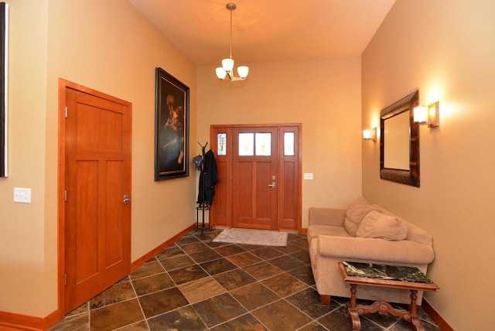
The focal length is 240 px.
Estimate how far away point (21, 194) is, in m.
2.084
